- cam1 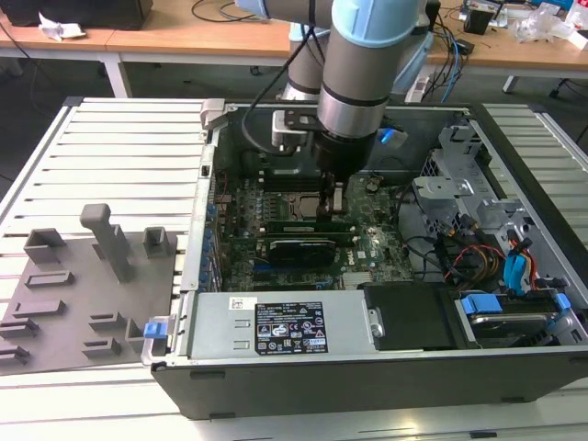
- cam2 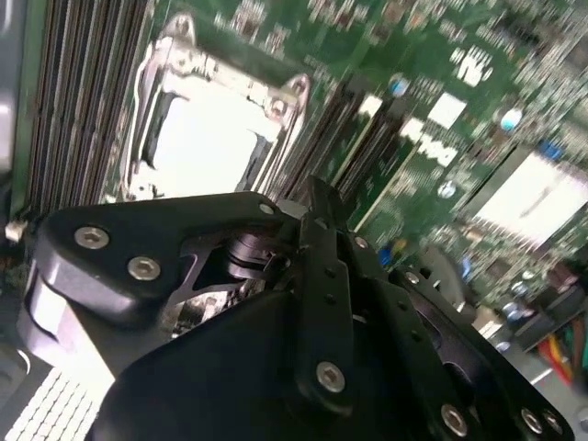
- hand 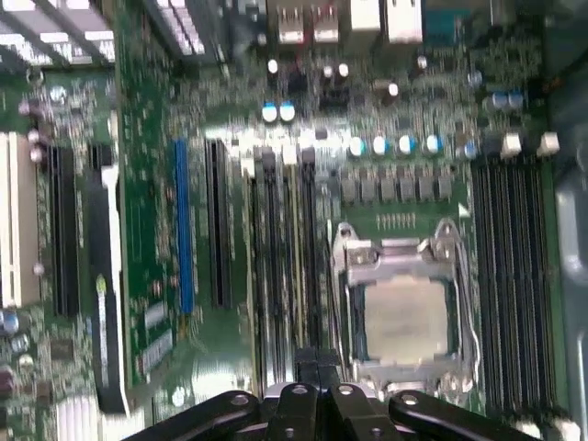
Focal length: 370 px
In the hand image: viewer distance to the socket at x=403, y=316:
7.5 inches
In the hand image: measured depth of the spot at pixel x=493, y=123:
7.9 inches
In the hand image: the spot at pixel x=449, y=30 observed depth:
7.8 inches
